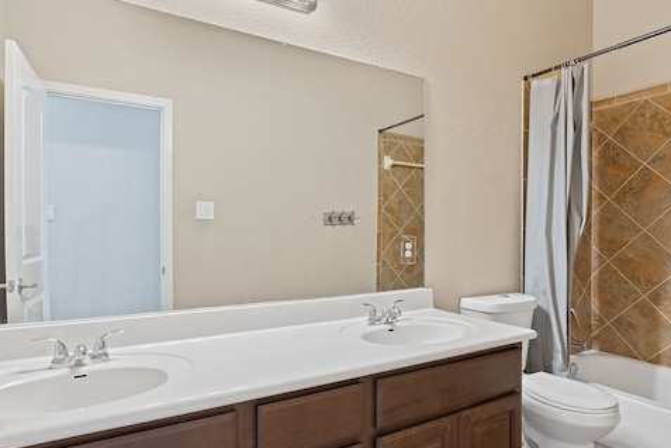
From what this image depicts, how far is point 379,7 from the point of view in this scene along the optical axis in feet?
6.65

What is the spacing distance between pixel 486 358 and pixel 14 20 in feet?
6.04

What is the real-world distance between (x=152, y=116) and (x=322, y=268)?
86cm

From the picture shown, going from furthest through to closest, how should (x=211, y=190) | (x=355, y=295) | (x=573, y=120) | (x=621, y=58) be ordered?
(x=621, y=58), (x=573, y=120), (x=355, y=295), (x=211, y=190)

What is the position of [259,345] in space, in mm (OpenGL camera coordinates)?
(-246, -395, -1453)

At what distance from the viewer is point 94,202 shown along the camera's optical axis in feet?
4.74

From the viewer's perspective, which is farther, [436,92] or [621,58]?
[621,58]

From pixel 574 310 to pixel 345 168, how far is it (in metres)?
1.89

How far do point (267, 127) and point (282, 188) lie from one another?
24 cm

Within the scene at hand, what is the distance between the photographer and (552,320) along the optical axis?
7.98 ft

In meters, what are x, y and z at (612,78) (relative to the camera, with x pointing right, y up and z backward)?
(1.78, 0.93, -2.91)

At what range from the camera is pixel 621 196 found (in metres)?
2.81

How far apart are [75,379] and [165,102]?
92 cm

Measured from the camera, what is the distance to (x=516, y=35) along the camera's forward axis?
2.55 meters

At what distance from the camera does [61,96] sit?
140 centimetres

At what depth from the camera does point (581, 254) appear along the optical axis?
9.59 feet

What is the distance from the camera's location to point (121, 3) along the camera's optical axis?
58.9 inches

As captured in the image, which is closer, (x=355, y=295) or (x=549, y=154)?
(x=355, y=295)

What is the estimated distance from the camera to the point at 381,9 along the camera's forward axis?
6.68ft

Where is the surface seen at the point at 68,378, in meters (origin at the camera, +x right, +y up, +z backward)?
(-0.70, -0.40, -1.17)

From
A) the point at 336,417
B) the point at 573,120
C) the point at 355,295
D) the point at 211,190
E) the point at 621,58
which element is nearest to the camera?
the point at 336,417

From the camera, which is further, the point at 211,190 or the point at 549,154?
the point at 549,154

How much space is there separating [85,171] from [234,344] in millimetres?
727
